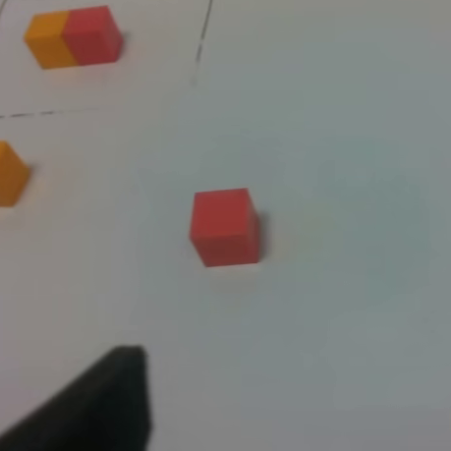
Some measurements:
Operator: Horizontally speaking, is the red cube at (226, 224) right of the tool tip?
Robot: No.
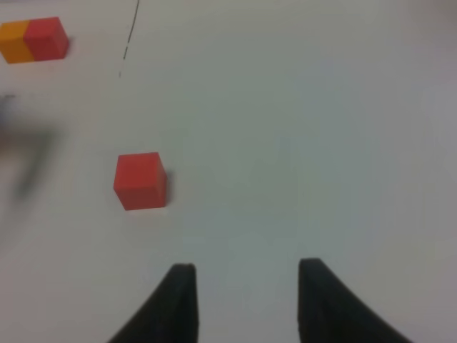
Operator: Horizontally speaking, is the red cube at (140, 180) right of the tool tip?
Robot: No.
